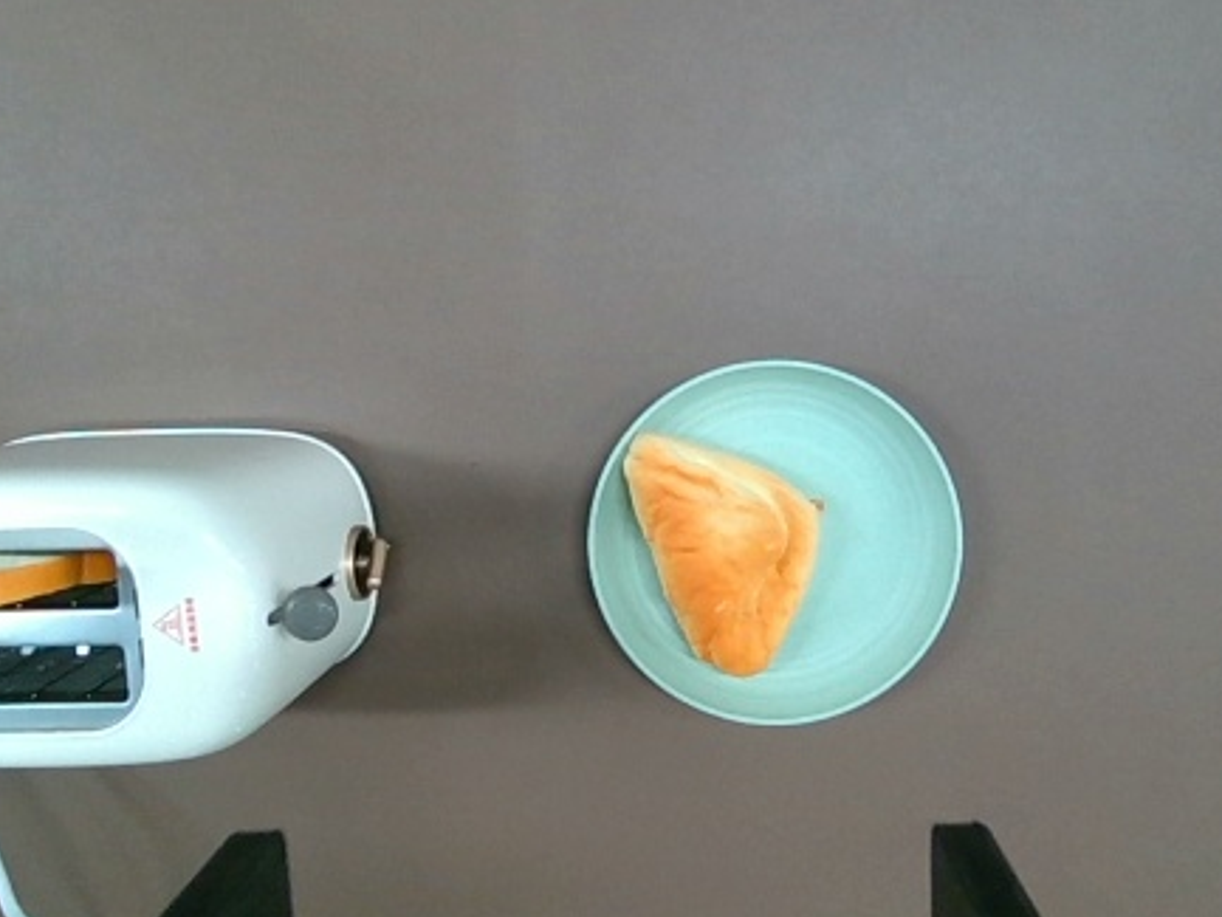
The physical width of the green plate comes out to twenty centimetres.
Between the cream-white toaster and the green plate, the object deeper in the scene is the green plate.
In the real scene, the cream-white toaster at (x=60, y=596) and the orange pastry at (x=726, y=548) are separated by thirty centimetres, point to point.
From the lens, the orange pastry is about fifty-five centimetres away.
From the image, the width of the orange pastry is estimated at nine centimetres.
